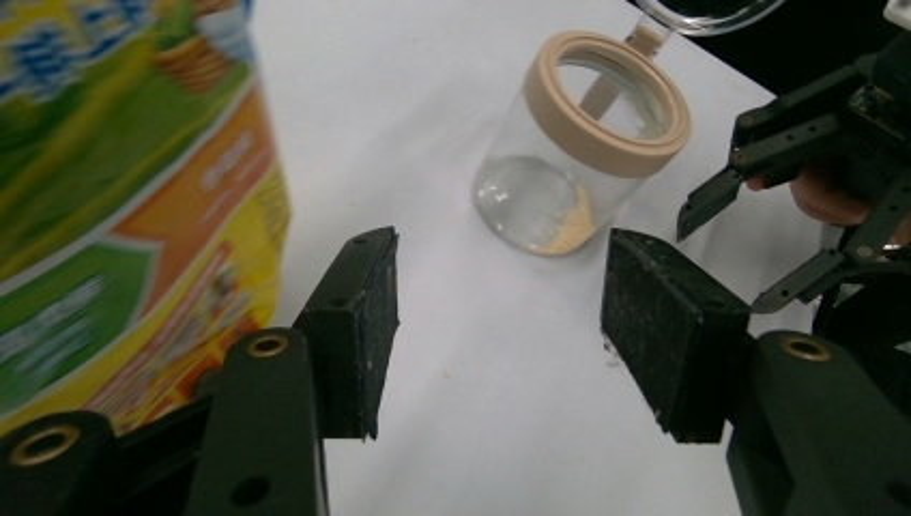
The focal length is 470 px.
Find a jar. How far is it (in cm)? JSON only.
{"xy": [596, 125], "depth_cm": 19.4}
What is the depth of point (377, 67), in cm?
30.7
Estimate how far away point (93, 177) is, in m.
0.087
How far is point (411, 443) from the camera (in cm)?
20.1
